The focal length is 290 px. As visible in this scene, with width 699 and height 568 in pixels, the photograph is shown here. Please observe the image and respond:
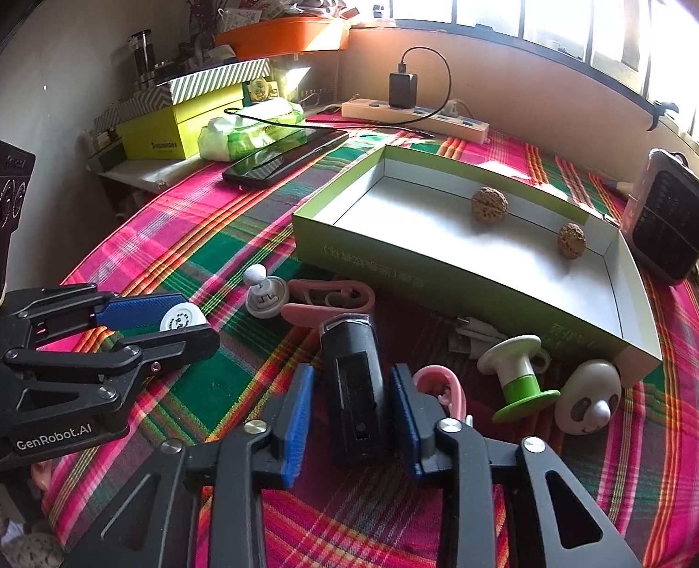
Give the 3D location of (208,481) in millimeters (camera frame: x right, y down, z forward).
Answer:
(-40, 55, 59)

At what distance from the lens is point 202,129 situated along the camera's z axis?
1.019ft

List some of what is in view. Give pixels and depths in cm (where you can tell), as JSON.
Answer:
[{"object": "green box", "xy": [397, 263], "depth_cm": 14.2}, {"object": "phone", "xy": [282, 159], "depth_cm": 29.1}, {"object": "green-and-white spool", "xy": [518, 374], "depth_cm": 10.3}, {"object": "panda toy", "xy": [587, 398]}, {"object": "small heater", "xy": [671, 221]}, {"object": "white knob", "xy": [264, 298], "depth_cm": 14.5}]

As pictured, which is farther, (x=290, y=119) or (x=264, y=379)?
(x=290, y=119)

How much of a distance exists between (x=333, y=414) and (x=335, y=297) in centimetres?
6.5

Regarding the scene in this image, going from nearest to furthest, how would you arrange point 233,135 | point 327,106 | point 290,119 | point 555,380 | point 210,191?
point 555,380, point 210,191, point 233,135, point 290,119, point 327,106

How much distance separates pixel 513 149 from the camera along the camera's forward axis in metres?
0.383

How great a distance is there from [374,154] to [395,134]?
19.6cm

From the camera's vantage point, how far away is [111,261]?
0.202m

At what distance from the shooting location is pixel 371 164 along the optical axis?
23.2 centimetres

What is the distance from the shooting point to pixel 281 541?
0.252 feet

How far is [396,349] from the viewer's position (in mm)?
141

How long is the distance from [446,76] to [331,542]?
67.5 centimetres

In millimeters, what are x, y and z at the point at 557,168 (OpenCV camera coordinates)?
(341, -197, 351)

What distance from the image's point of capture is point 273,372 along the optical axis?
13.3cm

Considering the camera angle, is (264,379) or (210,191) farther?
(210,191)

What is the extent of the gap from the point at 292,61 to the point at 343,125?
0.191 m

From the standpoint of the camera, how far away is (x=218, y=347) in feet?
0.432
